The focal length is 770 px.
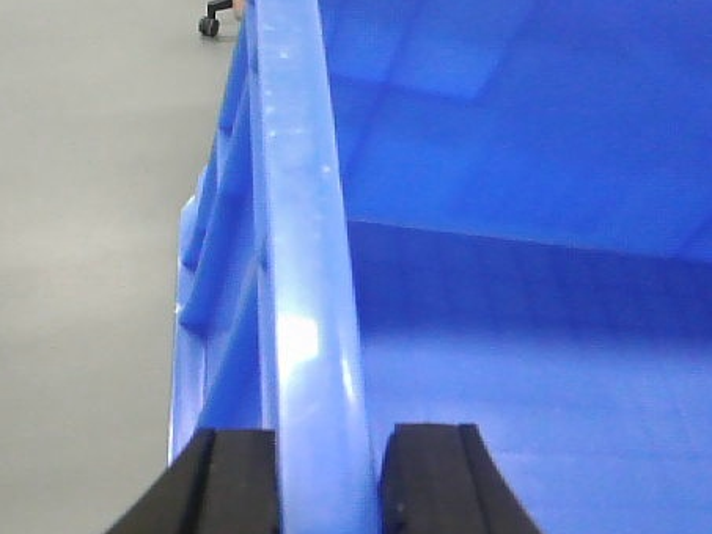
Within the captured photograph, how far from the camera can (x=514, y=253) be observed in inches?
18.73

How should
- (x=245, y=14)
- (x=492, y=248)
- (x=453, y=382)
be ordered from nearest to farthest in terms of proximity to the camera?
1. (x=245, y=14)
2. (x=453, y=382)
3. (x=492, y=248)

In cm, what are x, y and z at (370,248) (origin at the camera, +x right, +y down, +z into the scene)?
(0.8, -1.0, 43.9)

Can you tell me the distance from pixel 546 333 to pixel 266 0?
28.5 cm

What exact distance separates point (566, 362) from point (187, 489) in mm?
321

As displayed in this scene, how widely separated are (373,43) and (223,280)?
0.136m

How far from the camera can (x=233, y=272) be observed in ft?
0.996

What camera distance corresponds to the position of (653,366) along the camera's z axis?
0.420 meters

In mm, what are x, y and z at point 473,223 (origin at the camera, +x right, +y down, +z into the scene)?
(69, -26, 458)

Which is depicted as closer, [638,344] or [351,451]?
[351,451]

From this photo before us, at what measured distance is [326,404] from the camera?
0.103m

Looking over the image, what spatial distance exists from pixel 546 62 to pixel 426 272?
0.489 feet

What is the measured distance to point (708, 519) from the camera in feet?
1.106

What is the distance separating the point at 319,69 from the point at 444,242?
0.301 m

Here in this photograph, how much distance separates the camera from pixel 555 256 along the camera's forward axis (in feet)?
1.629

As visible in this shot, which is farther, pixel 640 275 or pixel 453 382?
pixel 640 275

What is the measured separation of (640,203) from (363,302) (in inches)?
6.73

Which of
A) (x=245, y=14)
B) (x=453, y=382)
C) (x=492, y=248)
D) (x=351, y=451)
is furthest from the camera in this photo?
(x=492, y=248)

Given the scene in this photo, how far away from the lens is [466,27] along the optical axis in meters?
0.267

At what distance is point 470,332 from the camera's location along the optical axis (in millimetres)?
375

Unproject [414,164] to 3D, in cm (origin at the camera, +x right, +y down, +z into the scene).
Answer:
(2.7, -4.8, 35.8)

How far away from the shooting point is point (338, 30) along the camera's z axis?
26.5 centimetres

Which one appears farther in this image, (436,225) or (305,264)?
(436,225)
